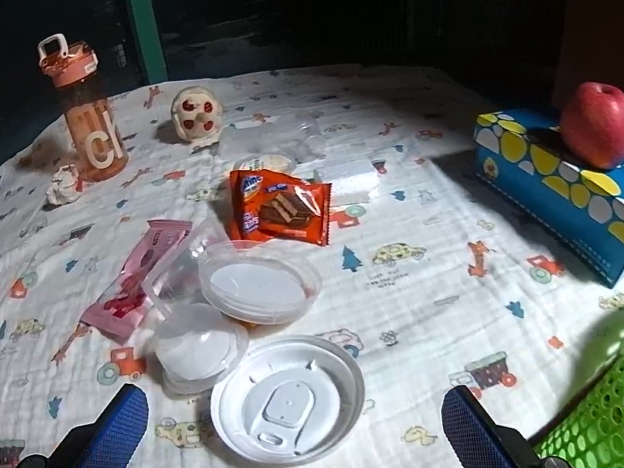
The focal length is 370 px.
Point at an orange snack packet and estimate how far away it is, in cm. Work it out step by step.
Pixel: (280, 205)
Edge pixels: (232, 202), (330, 210)
Size in the image = sqrt((330 - 232)^2 + (210 - 202)^2) = 98 px
Actual size: about 9.4 cm
Distance from the camera = focal length * actual size / size in the image = 370 * 9.4 / 98 = 35.5 cm
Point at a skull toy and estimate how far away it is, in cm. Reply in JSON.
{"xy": [197, 113], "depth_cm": 48.1}
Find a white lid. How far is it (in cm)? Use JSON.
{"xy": [289, 416], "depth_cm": 22.0}
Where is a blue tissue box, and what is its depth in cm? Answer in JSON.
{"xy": [577, 193], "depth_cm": 25.2}
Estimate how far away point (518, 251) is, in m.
0.30
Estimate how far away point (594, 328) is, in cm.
22.6
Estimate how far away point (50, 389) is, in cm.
24.8
